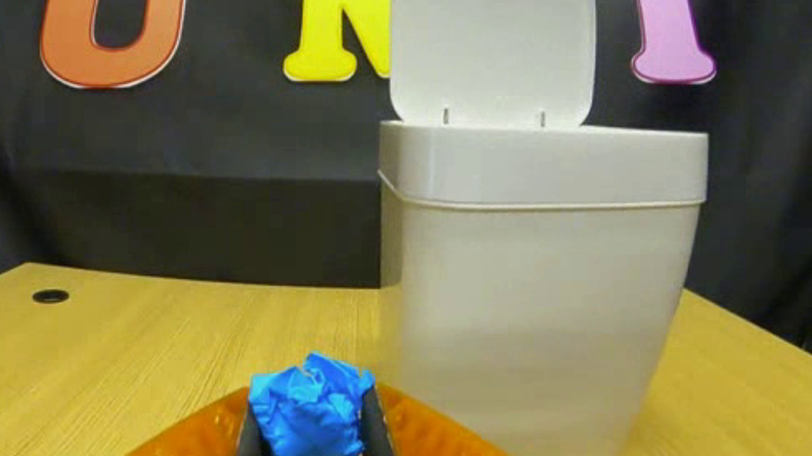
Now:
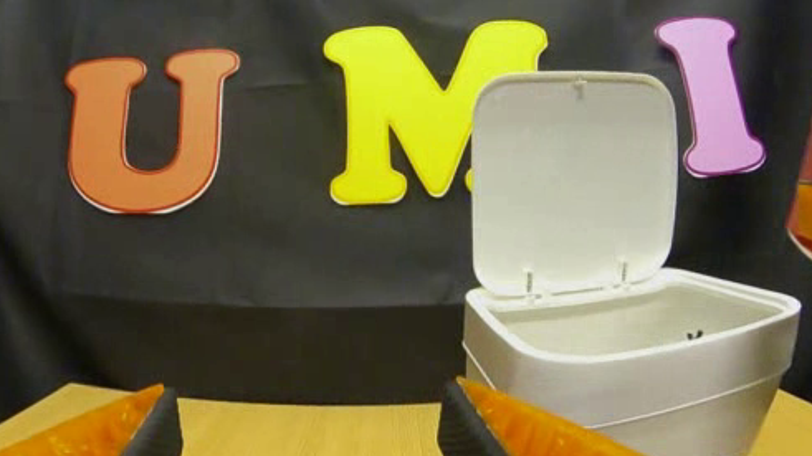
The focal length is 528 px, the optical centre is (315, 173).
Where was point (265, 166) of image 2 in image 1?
[224, 44]
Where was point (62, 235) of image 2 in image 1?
[28, 112]
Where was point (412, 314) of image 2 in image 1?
[355, 187]
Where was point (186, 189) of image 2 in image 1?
[147, 64]
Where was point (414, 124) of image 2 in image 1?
[366, 8]
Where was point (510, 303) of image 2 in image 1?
[423, 125]
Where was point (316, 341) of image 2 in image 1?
[262, 216]
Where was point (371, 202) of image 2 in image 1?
[321, 79]
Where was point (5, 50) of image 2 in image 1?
out of view
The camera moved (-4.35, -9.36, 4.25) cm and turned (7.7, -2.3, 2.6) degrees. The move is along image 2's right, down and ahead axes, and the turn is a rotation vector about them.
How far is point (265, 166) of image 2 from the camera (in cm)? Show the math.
In image 1: (224, 44)
Lens distortion: too large to triangulate
Depth by eye ≈ 75.6 cm
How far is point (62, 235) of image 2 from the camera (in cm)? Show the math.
In image 1: (28, 112)
Lens distortion: too large to triangulate
Depth by eye ≈ 76.5 cm
